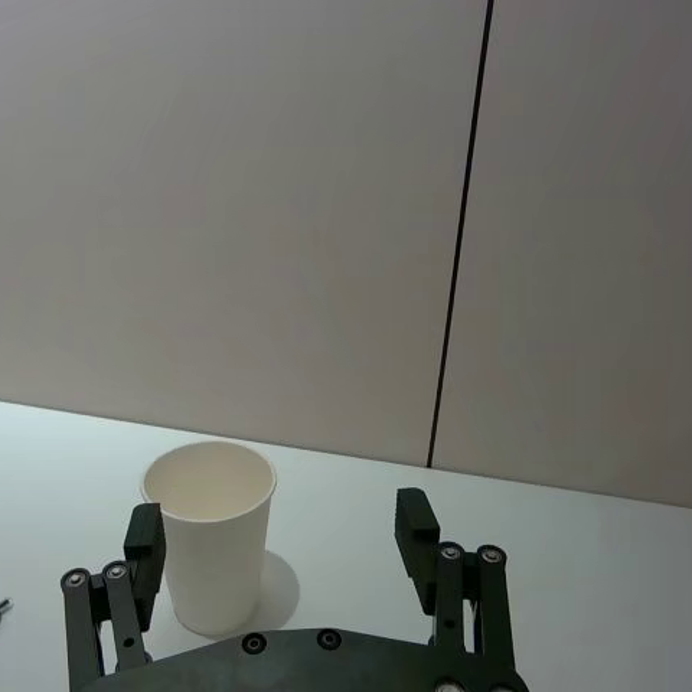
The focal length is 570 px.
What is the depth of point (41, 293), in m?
0.62
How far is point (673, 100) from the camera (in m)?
0.39
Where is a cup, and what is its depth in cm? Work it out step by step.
Pixel: (214, 489)
Edge pixels: (187, 627), (215, 441)
Span in the image = √((215 - 187)² + (627 - 441)²) = 188 px
Physical span ≈ 12.7 cm
Distance from the camera = focal length × physical span / span in the image = 570 × 12.7 / 188 = 38.5 cm
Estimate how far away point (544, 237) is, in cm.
45.5
